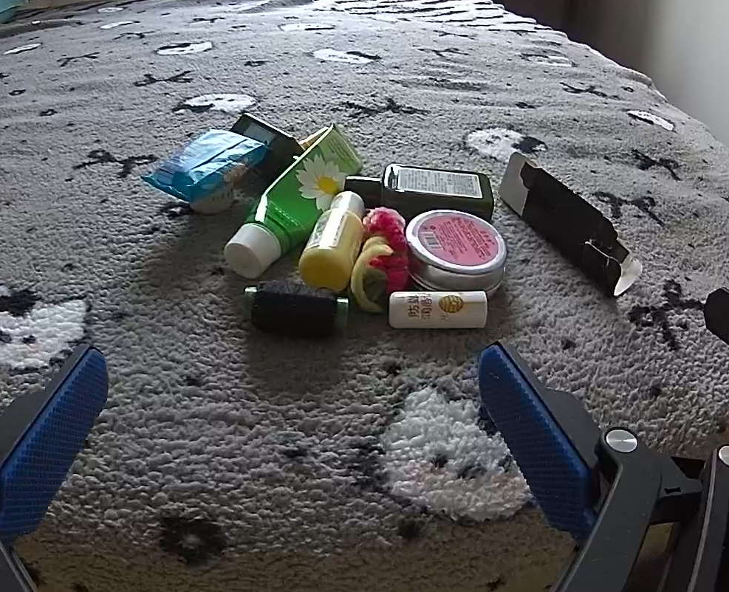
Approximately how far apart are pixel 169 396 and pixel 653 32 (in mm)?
1875

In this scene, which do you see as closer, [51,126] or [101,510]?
[101,510]

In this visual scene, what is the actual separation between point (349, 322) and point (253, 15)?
79.2cm

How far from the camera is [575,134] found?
481mm

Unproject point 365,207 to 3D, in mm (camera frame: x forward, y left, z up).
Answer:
(315, -1, 62)

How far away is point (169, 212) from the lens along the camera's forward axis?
0.305 m

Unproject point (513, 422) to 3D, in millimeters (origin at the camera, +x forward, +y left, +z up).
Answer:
(105, -37, -32)

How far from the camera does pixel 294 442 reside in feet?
0.656

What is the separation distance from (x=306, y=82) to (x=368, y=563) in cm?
51.0

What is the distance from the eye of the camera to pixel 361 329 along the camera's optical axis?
0.250 metres

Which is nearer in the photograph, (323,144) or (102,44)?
(323,144)

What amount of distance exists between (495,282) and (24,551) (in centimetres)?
29.5

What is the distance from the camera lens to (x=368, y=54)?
0.608 m

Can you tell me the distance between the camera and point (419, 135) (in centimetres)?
43.0

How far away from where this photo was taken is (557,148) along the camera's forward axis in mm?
449

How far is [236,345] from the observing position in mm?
234

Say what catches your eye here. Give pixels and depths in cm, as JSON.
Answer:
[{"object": "grey fleece blanket", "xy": [74, 128], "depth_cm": 39.9}, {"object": "blue wipes packet", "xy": [207, 171], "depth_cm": 27.8}, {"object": "pink lid", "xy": [456, 249], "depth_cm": 26.7}, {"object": "white lip-balm tube", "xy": [436, 309], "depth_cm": 24.3}, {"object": "dark green bottle", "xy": [433, 185], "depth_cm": 31.1}, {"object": "yellow bottle", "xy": [334, 241], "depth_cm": 25.9}]

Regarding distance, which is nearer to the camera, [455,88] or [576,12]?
[455,88]
